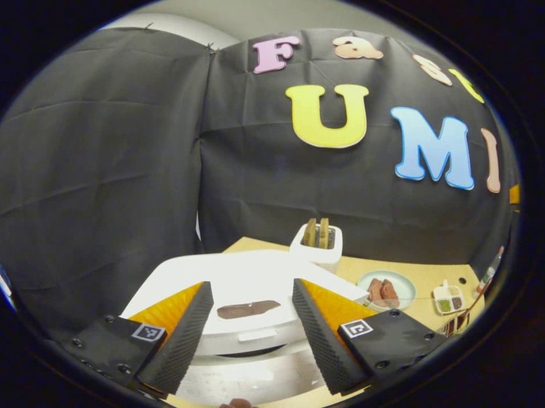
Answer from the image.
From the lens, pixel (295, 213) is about 79.0 cm away.
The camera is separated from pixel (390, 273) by 53.5 cm.
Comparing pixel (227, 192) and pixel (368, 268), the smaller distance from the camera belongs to pixel (368, 268).
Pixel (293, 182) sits 75.6 cm from the camera.
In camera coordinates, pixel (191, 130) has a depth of 83.4 cm.
